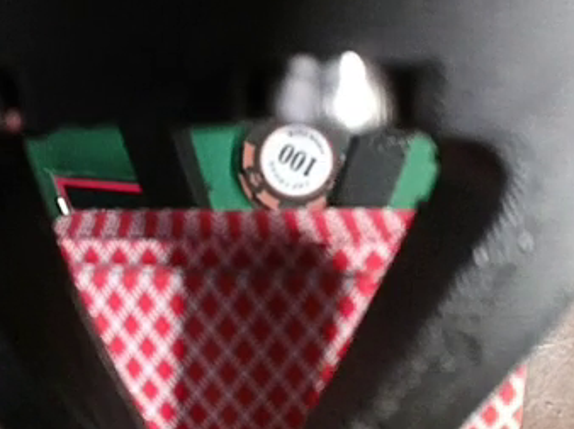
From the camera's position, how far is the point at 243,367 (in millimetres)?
63

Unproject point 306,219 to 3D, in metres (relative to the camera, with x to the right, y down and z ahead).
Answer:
(0.002, 0.001, 0.067)

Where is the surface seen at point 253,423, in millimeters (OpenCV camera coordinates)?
(-4, 24, 64)

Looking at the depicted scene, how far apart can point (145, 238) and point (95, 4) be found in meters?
0.040

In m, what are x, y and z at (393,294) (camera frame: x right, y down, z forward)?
(0.008, 0.006, 0.042)

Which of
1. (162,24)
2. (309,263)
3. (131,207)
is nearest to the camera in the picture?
(162,24)

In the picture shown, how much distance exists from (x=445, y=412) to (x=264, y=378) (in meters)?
0.028

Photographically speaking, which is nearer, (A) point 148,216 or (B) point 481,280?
(B) point 481,280

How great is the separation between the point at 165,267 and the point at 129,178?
165 mm

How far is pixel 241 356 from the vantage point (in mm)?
63

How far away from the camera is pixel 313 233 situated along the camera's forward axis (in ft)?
0.210

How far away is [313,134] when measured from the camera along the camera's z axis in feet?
0.681

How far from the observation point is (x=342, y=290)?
0.062 metres

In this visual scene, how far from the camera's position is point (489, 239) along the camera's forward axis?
35mm

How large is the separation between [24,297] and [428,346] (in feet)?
0.098

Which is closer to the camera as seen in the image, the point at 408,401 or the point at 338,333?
the point at 408,401

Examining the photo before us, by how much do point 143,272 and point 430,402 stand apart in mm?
37

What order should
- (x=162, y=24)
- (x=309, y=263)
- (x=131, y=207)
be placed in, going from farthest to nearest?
(x=131, y=207) > (x=309, y=263) > (x=162, y=24)

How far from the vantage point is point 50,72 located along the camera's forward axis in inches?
1.18

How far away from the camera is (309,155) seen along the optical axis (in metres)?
0.208

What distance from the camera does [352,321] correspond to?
0.204 feet

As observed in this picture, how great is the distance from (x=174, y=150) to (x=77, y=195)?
11.8 centimetres

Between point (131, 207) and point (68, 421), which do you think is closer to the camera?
point (68, 421)
